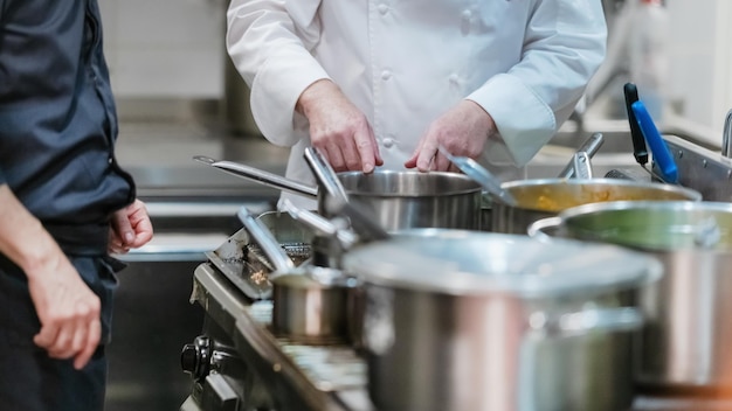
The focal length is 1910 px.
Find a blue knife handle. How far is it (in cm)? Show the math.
Position in the image: (656, 144)
Opposite edges: (635, 102), (675, 182)
Apparent size = sqrt((675 - 635)^2 + (182 - 102)^2) = 89 px
Physical size ≈ 13.0 cm
Depth = focal length * physical size / apparent size = 1910 * 13.0 / 89 = 279.0 cm
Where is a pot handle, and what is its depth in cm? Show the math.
Position in the image: (260, 176)
Opposite edges: (193, 157), (317, 194)
Apparent size = sqrt((317 - 193)^2 + (194 - 157)^2) = 129 px
Physical size ≈ 18.3 cm
Depth = focal length * physical size / apparent size = 1910 * 18.3 / 129 = 271.0 cm
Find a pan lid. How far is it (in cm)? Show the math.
Position in the image: (498, 264)
Opposite edges: (344, 259), (660, 271)
Apparent size = sqrt((660 - 344)^2 + (271 - 259)^2) = 316 px
Physical size ≈ 33.6 cm
Depth = focal length * physical size / apparent size = 1910 * 33.6 / 316 = 203.1 cm
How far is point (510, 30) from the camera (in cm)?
317.9
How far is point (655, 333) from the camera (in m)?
2.140
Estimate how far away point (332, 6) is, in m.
3.182
